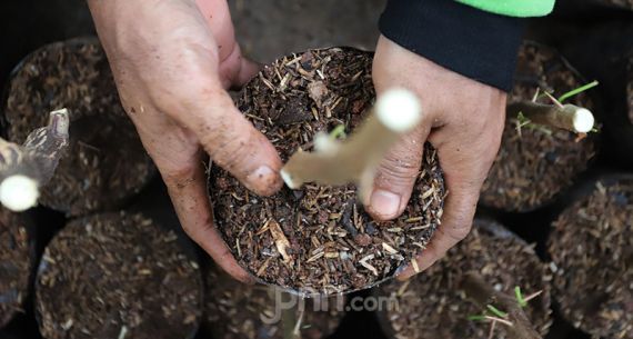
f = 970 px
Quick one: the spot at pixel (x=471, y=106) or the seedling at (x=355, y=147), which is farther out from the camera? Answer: The spot at pixel (x=471, y=106).
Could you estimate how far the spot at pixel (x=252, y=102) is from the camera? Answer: 57.5 cm.
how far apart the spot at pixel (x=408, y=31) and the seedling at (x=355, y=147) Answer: 13.3 cm.
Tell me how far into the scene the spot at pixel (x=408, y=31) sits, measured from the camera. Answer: 54.8 cm.
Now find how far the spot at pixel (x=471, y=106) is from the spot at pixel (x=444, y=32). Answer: 4.7 cm.
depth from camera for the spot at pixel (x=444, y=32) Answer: 55.0 cm.
